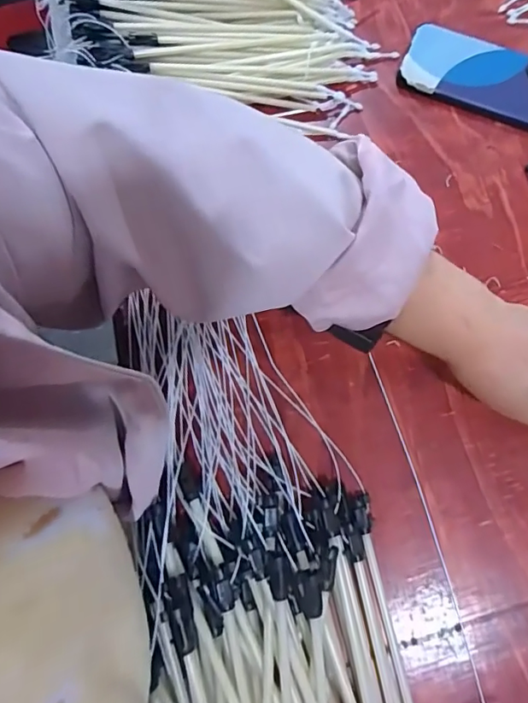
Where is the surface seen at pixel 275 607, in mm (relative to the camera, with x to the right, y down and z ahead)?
(12, 142, 305)

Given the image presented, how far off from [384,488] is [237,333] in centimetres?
15.6

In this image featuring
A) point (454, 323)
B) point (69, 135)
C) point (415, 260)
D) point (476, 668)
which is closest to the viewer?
point (69, 135)

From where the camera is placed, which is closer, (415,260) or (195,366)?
(415,260)

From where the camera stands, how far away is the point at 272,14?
15.78 inches

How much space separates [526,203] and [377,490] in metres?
0.270

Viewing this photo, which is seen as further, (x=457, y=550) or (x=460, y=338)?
(x=457, y=550)

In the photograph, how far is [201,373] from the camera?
1.211 feet

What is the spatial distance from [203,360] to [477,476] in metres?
0.217

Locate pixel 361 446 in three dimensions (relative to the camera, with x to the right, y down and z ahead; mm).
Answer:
(77, 64, 359)

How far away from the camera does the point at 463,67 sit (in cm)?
39.3

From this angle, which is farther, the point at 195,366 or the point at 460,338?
the point at 195,366

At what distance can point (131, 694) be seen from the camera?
248mm

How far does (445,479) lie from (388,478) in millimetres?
41

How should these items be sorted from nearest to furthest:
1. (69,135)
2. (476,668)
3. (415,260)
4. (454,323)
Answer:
(69,135) < (415,260) < (454,323) < (476,668)

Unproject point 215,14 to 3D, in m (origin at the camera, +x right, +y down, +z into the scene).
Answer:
(-0.042, -0.310, 0.397)

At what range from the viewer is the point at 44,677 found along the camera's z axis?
205 millimetres

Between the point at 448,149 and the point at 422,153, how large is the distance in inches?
1.00

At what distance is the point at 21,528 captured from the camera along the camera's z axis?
0.201 metres

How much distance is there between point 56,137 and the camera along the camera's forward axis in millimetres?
181

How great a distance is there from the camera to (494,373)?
287 millimetres

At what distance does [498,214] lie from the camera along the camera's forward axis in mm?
377

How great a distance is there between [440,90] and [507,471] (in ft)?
1.095
